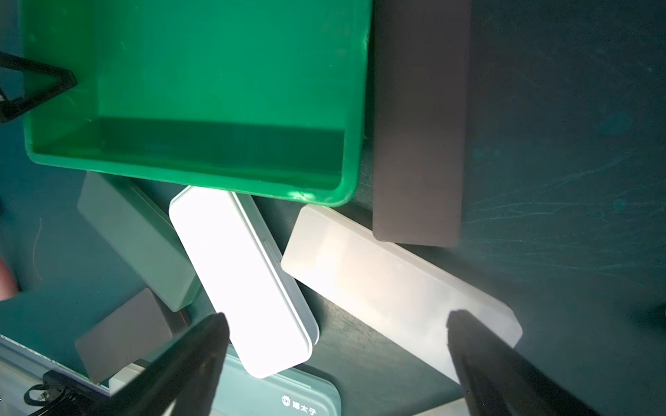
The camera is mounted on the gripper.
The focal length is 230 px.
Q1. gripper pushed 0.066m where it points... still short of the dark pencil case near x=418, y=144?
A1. Yes

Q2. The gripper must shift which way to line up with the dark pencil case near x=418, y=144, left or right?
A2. Hmm, right.

